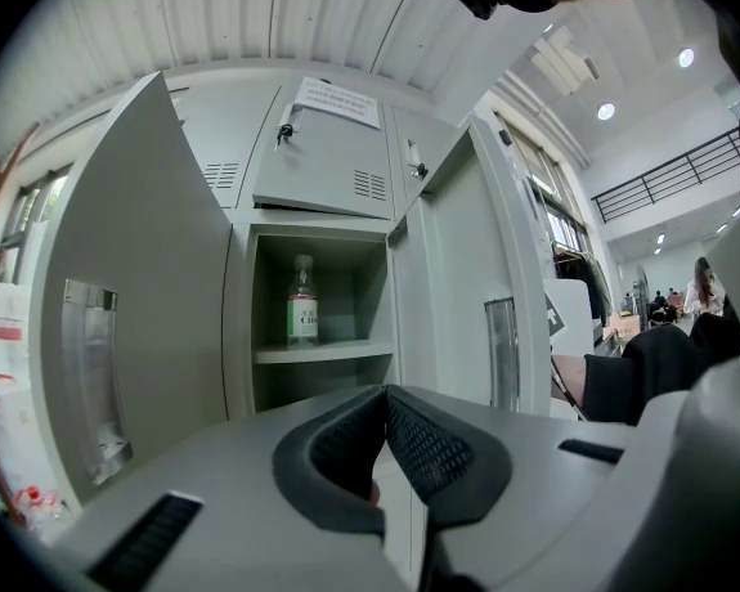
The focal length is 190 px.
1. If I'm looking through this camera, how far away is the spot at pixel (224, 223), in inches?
Approximately 10 in.
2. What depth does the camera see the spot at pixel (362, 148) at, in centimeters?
The camera is 37 cm from the spot at pixel (362, 148).
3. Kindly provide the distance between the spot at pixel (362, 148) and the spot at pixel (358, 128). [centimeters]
Roughly 7 cm.
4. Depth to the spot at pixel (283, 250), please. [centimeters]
39 cm or so.
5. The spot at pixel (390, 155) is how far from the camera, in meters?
Estimated at 0.40 m.
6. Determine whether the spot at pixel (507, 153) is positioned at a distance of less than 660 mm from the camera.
no
